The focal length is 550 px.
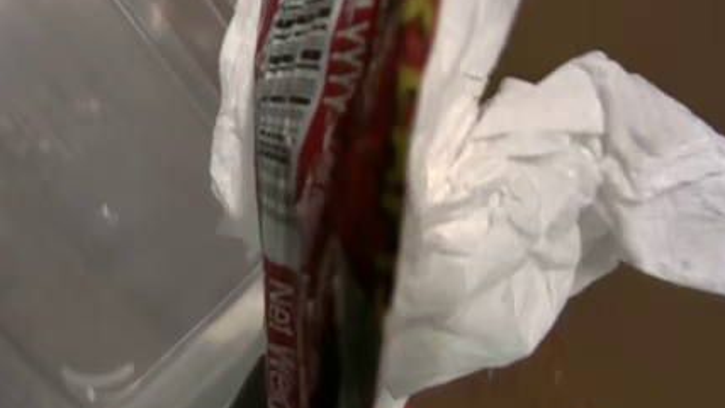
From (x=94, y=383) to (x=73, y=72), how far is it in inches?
6.82

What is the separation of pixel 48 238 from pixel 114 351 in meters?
0.07

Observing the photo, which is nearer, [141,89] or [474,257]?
[474,257]

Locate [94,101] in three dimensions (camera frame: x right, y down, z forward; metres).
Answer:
(-0.151, -0.058, 0.294)

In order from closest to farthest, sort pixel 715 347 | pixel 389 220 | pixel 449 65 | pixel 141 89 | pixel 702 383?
1. pixel 389 220
2. pixel 449 65
3. pixel 141 89
4. pixel 715 347
5. pixel 702 383

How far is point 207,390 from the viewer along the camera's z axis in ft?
1.07

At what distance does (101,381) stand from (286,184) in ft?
0.93

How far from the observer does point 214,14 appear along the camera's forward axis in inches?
13.11

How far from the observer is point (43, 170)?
28.0 cm

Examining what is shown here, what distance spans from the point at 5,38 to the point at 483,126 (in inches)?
11.36

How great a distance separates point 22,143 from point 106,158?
0.04m

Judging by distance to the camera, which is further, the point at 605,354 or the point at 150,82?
the point at 605,354

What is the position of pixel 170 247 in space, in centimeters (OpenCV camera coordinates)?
(-11.4, 2.6, 31.6)

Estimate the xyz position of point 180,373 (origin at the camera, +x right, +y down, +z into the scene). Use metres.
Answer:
(-0.107, 0.100, 0.317)

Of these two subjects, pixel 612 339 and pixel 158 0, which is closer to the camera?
pixel 158 0

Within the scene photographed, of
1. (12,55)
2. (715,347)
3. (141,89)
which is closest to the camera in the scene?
(12,55)

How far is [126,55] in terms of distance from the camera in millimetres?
303

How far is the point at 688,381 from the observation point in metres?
0.43

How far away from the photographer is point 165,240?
1.030ft

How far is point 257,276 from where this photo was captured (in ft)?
1.12

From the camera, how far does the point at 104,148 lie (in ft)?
0.97

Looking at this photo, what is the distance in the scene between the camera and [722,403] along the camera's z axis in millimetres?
428

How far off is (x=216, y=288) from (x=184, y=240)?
35mm
